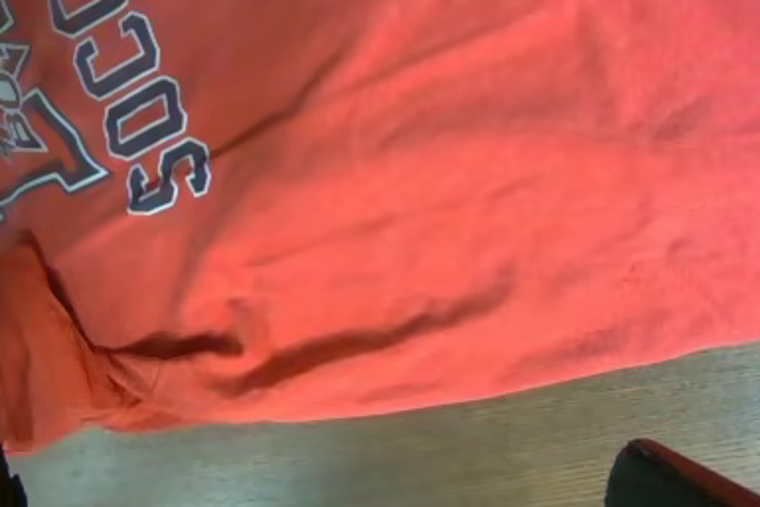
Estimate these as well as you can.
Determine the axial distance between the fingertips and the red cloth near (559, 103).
roughly 16.2 cm
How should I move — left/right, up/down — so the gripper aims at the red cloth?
9.0 cm to the right, then 2.0 cm up
